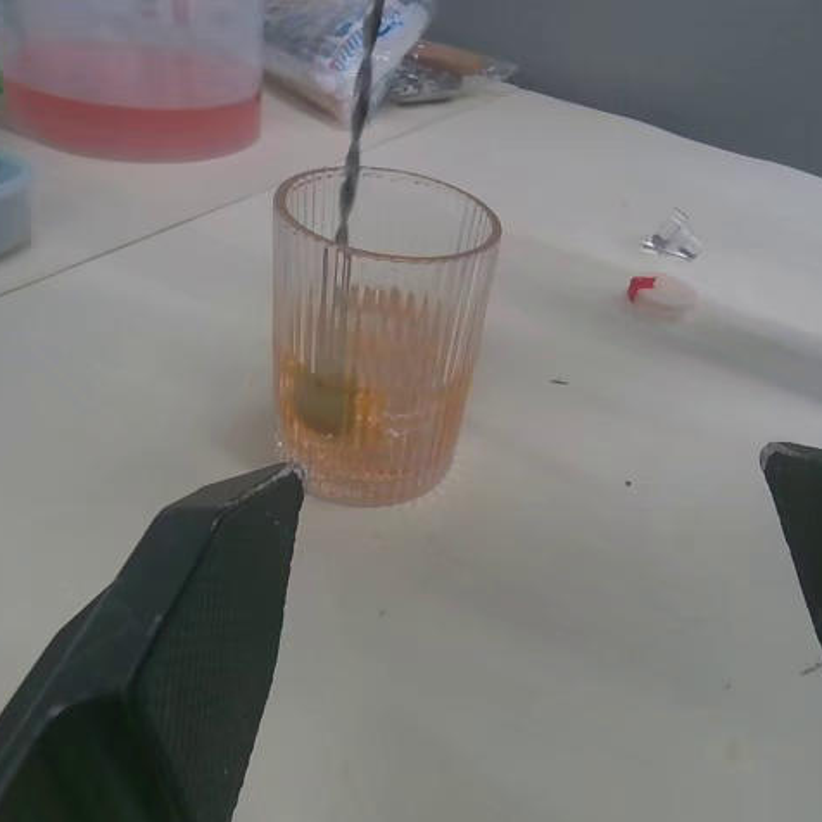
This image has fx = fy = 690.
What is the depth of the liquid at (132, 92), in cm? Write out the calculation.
True size ≈ 6.4 cm
Opposite edges: (131, 160), (134, 46)
Size in the image = √((134 − 131)² + (160 − 46)²) = 114 px
Distance = focal length × true size ÷ size in the image = 690 × 6.4 ÷ 114 = 38.7 cm
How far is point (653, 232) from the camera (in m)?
0.48
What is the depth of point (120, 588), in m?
0.06
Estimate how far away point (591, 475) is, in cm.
27.1
